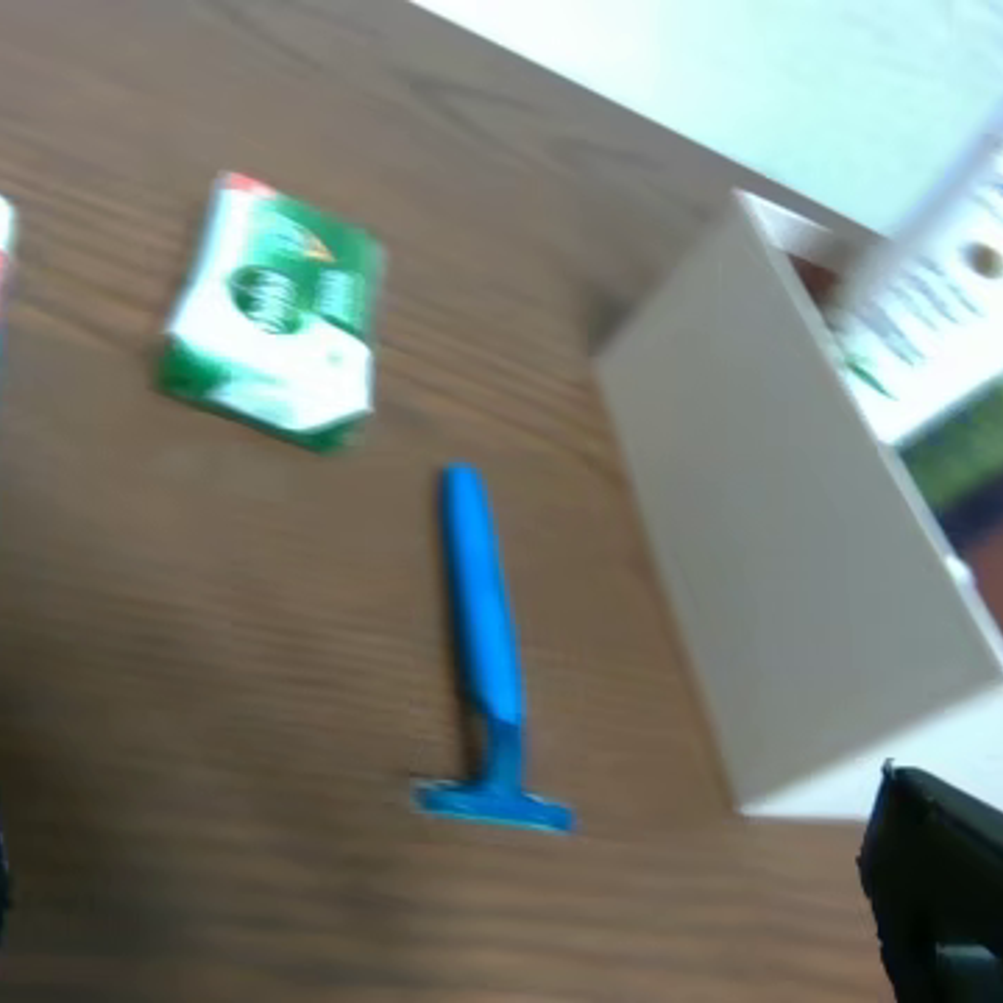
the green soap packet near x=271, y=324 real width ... 5.6 cm
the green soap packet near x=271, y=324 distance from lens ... 25.5 cm
